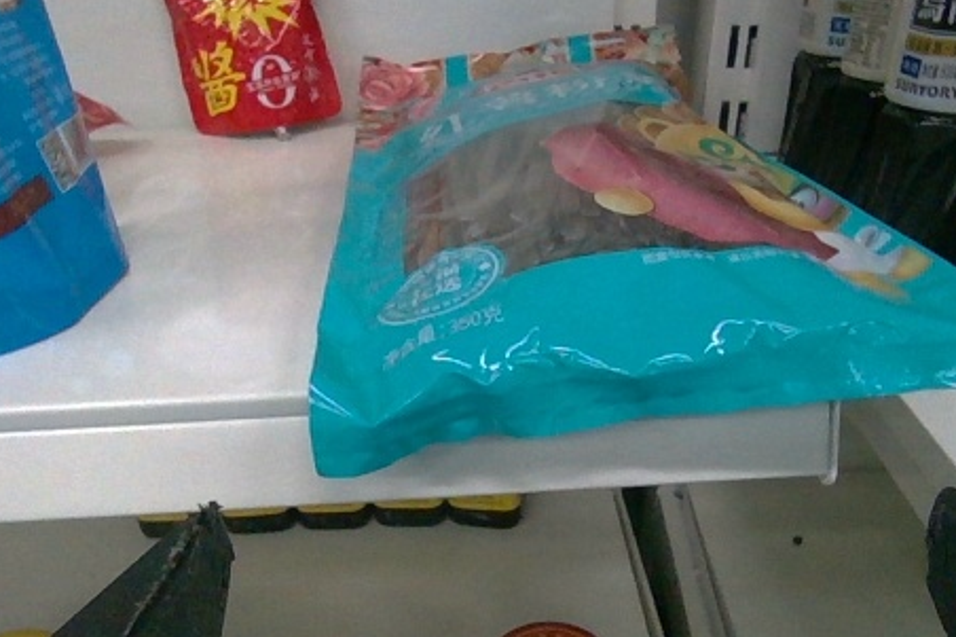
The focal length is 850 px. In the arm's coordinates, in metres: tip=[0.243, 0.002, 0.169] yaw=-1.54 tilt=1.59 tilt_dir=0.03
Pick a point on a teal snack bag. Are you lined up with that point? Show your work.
Teal snack bag: pixel (648, 250)
Going straight down, the gripper lands: below the image
Error right in the image ≈ 0.038 m
Error up in the image ≈ 0.163 m
Image right, in the arm's axes = (cos(yaw), sin(yaw)) = (cos(-1.54), sin(-1.54)) = (0.031, -1.000)
Image up, in the arm's axes = (-sin(yaw), cos(yaw)) = (1.000, 0.031)
Move = error right × image right + error up × image up = 0.038 × (0.031, -1.000) + 0.163 × (1.000, 0.031) = (0.164, -0.033) m
New position = tip + move = (0.243, 0.002) + (0.164, -0.033) = (0.407, -0.031) m
Length of the move = √(0.164² + (-0.033)²) = 0.167 m
Lined up (within 0.02 m)? 0.167 ≥ 0.02, so no
